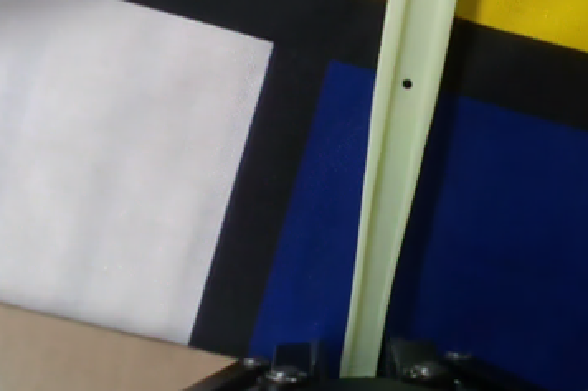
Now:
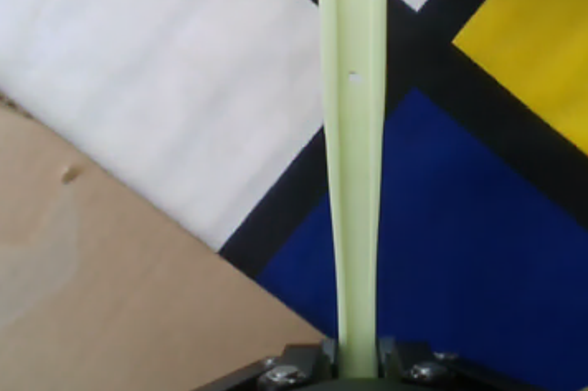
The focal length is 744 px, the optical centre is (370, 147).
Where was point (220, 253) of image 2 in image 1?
[191, 343]
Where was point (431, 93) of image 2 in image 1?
[354, 54]
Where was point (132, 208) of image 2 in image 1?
[59, 342]
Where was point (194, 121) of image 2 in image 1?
[89, 207]
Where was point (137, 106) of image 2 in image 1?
[16, 218]
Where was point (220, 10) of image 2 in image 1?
[64, 64]
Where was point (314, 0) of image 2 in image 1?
[169, 5]
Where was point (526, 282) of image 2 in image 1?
[563, 229]
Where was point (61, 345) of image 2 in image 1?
out of view
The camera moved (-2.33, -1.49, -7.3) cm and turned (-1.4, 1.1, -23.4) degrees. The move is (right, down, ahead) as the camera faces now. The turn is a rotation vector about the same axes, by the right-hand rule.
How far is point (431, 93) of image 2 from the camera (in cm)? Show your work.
In image 1: (354, 54)
Lens distortion: small
Corrected for the turn = (354, 54) rotated by (1.4, -1.1, 23.4) degrees = (382, 34)
Shift in y = 34 - 93 = -59 px
Pixels from centre = 34 - 147 = -113 px
Depth = (focal length * move down - pixels from centre * move ahead) / shift = (744 * (-1.49) - (-113) * (-7.3)) / (-59) = (-1108.56 - 824.9) / (-59) = -1933.46 / (-59) = 32.8 cm
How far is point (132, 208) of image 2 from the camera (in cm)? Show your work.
In image 1: (59, 342)
Lens distortion: small
Corrected for the turn = (59, 342) rotated by (1.4, -1.1, 23.4) degrees = (-5, 182)
Shift in x = -5 - 132 = -137 px
Pixels from centre = -5 - 370 = -375 px
Depth = (focal length * move right - pixels from centre * move ahead) / shift = (744 * (-2.33) - (-375) * (-7.3)) / (-137) = (-1733.52 - 2737.5) / (-137) = -4471.02 / (-137) = 32.6 cm
